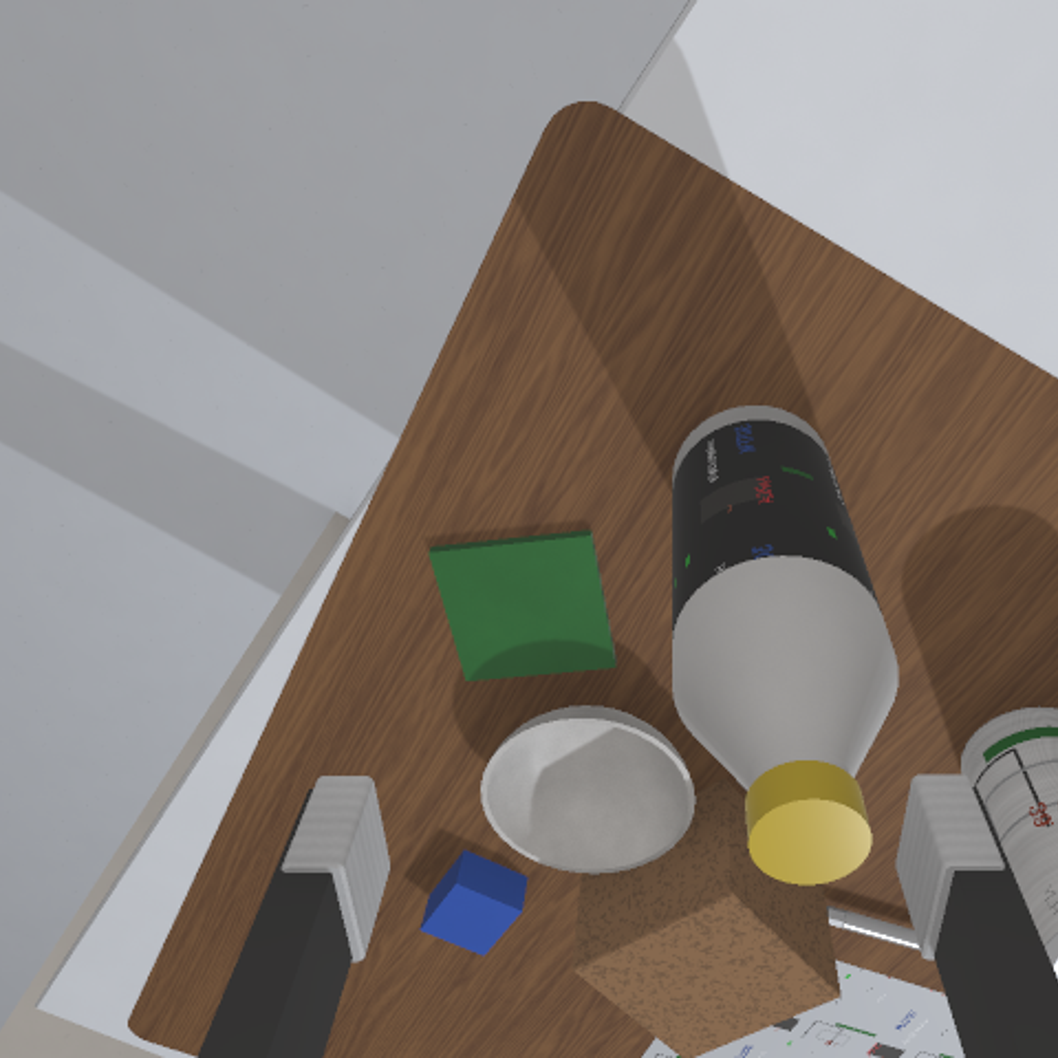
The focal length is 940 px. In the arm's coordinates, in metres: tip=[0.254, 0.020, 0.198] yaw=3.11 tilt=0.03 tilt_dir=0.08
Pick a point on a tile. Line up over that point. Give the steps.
Tile: pixel (525, 605)
Where the gripper would land: (660, 345)
Gap right in the image: about -0.060 m
Gap up in the image: about -0.122 m
Image right, in the arm's axes = (cos(yaw), sin(yaw)) = (cos(3.11), sin(3.11)) = (-1.000, 0.032)
Image up, in the arm's axes = (-sin(yaw), cos(yaw)) = (-0.032, -1.000)
Move = gap right * image right + gap up * image up = -0.060 * (-1.000, 0.032) + (-0.122) * (-0.032, -1.000) = (0.064, 0.120) m
New position = tip + move = (0.254, 0.020) + (0.064, 0.120) = (0.318, 0.140) m
Length of the move = sqrt(0.064^2 + 0.120^2) = 0.136 m
Lined up already (within 0.02 m)? 0.136 >= 0.02, so no
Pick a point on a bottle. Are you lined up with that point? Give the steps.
Bottle: pixel (779, 638)
Where the gripper would land: (660, 345)
Gap right in the image: about 0.035 m
Gap up in the image: about -0.031 m
Image right, in the arm's axes = (cos(yaw), sin(yaw)) = (cos(3.11), sin(3.11)) = (-1.000, 0.032)
Image up, in the arm's axes = (-sin(yaw), cos(yaw)) = (-0.032, -1.000)
Move = gap right * image right + gap up * image up = 0.035 * (-1.000, 0.032) + (-0.031) * (-0.032, -1.000) = (-0.034, 0.032) m
New position = tip + move = (0.254, 0.020) + (-0.034, 0.032) = (0.220, 0.052) m
Length of the move = sqrt((-0.034)^2 + 0.032^2) = 0.047 m
Lined up (within 0.02 m)? 0.047 >= 0.02, so no
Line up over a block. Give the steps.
Block: pixel (474, 902)
Where the gripper would land: (660, 345)
Gap right in the image: about -0.096 m
Gap up in the image: about -0.306 m
Image right, in the arm's axes = (cos(yaw), sin(yaw)) = (cos(3.11), sin(3.11)) = (-1.000, 0.032)
Image up, in the arm's axes = (-sin(yaw), cos(yaw)) = (-0.032, -1.000)
Move = gap right * image right + gap up * image up = -0.096 * (-1.000, 0.032) + (-0.306) * (-0.032, -1.000) = (0.106, 0.303) m
New position = tip + move = (0.254, 0.020) + (0.106, 0.303) = (0.360, 0.323) m
Length of the move = sqrt(0.106^2 + 0.303^2) = 0.321 m
Lined up already (within 0.02 m)? 0.321 >= 0.02, so no
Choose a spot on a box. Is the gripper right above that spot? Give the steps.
Box: pixel (706, 937)
Where the gripper would land: (660, 345)
Gap right in the image: about 0.025 m
Gap up in the image: about -0.263 m
Image right, in the arm's axes = (cos(yaw), sin(yaw)) = (cos(3.11), sin(3.11)) = (-1.000, 0.032)
Image up, in the arm's axes = (-sin(yaw), cos(yaw)) = (-0.032, -1.000)
Move = gap right * image right + gap up * image up = 0.025 * (-1.000, 0.032) + (-0.263) * (-0.032, -1.000) = (-0.017, 0.264) m
New position = tip + move = (0.254, 0.020) + (-0.017, 0.264) = (0.237, 0.284) m
Length of the move = sqrt((-0.017)^2 + 0.264^2) = 0.265 m
Lined up (within 0.02 m)? 0.265 >= 0.02, so no
